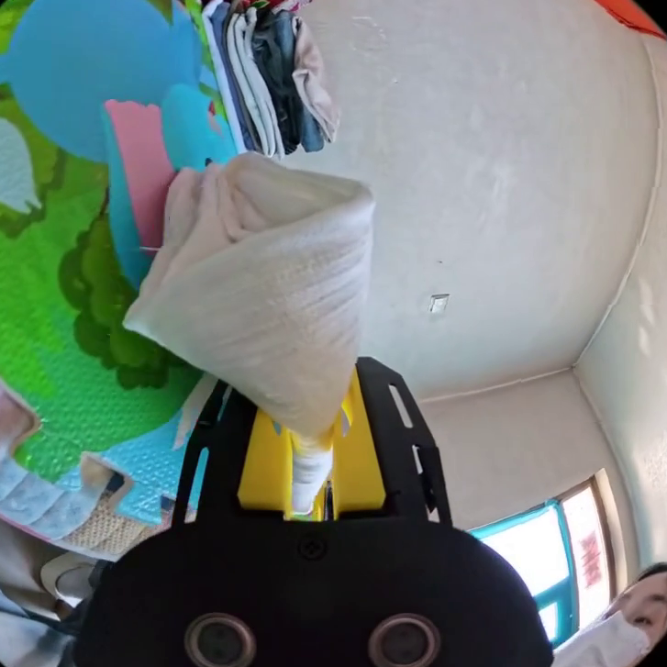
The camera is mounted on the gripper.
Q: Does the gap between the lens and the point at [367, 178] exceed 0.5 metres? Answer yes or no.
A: yes
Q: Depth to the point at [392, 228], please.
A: 1.27 metres
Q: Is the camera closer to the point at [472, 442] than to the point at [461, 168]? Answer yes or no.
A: no
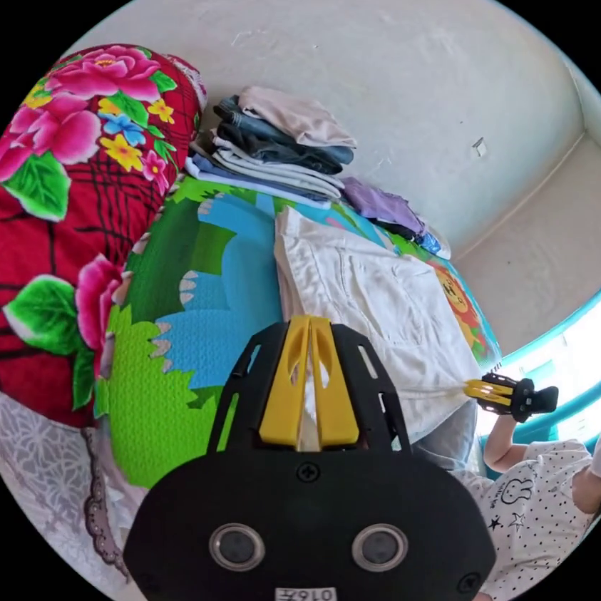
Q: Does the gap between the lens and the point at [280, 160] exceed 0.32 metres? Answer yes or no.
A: yes
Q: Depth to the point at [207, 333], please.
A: 0.26 metres
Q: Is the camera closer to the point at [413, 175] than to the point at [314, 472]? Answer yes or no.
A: no
